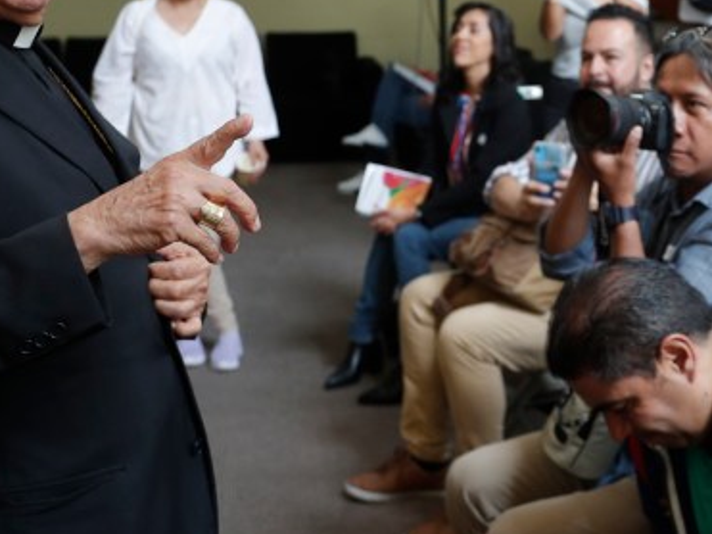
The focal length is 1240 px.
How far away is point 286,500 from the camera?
324cm

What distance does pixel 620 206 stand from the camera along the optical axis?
2.05 m

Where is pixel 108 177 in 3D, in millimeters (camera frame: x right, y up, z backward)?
(-252, 95, -1340)

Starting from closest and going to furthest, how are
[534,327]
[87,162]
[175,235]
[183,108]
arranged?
[175,235] → [87,162] → [534,327] → [183,108]

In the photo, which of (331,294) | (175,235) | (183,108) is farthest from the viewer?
(331,294)

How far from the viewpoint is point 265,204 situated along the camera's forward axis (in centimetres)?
660

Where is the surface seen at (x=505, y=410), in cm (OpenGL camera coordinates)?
(35, -33, -288)

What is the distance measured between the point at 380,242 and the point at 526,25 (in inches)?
189

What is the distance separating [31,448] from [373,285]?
8.60 ft

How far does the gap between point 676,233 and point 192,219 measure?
1.24 meters

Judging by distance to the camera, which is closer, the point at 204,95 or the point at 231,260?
the point at 204,95

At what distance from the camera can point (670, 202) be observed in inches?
91.2

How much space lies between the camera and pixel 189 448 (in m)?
1.41

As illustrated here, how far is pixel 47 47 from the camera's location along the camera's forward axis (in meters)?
1.50

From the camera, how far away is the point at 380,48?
839 centimetres

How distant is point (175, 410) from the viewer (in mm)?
1381

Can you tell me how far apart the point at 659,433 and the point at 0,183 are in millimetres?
815

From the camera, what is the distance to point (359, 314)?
3971 millimetres

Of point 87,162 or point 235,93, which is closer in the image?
point 87,162

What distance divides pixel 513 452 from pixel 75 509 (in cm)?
112

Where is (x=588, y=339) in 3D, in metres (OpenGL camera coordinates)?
(0.28, -0.09, -1.49)

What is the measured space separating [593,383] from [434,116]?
240 cm

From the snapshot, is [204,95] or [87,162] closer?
[87,162]
